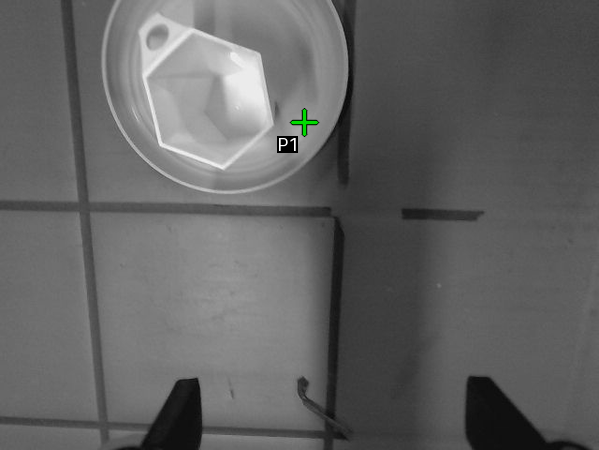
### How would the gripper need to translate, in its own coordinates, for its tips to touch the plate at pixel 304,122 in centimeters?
1.0 centimeters to the left, 12.4 centimeters up and 22.5 centimeters forward to reach the plate at pixel 304,122.

